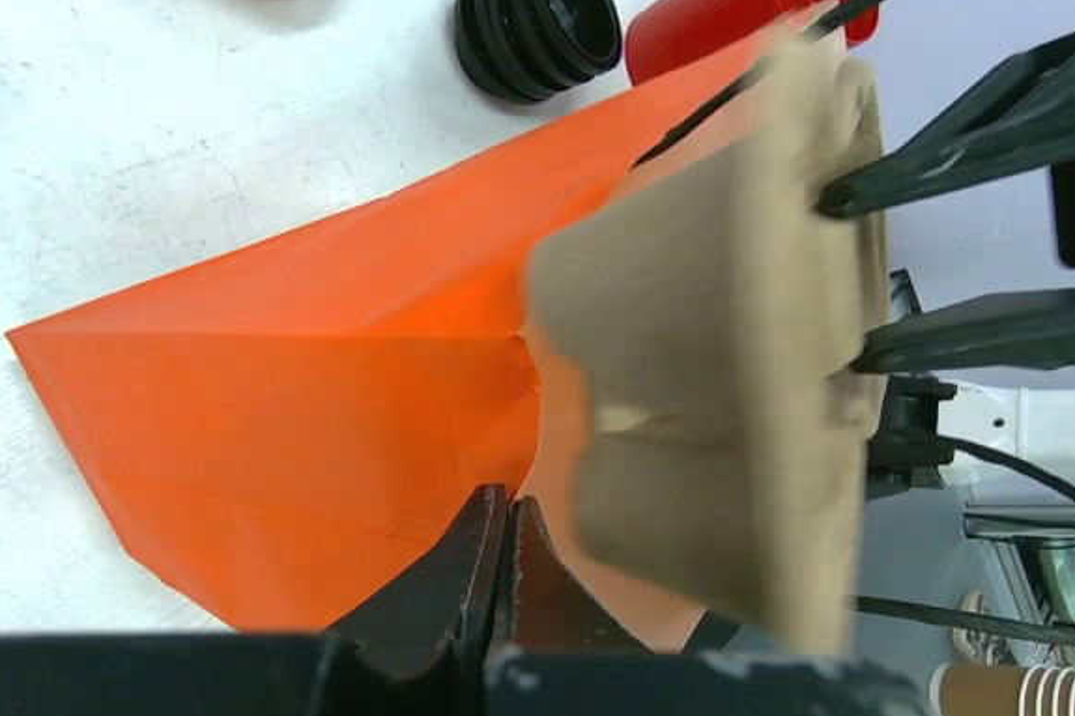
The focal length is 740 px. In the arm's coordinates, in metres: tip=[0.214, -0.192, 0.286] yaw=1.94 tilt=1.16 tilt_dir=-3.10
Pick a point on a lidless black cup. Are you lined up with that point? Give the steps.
Lidless black cup: pixel (537, 27)
Spot straight below the gripper: (410, 514)
Error right in the picture ≈ 0.148 m
Error up in the picture ≈ 0.301 m
Picture right, in the arm's axes = (cos(yaw), sin(yaw)) = (cos(1.94), sin(1.94)) = (-0.361, 0.933)
Picture up, in the arm's axes = (-sin(yaw), cos(yaw)) = (-0.933, -0.361)
Move = error right × picture right + error up × picture up = 0.148 × (-0.361, 0.933) + 0.301 × (-0.933, -0.361) = (-0.334, 0.029) m
New position = tip + move = (0.214, -0.192) + (-0.334, 0.029) = (-0.120, -0.163) m
Length of the move = √((-0.334)² + 0.029²) = 0.335 m
Lined up (within 0.02 m)? 0.335 ≥ 0.02, so no
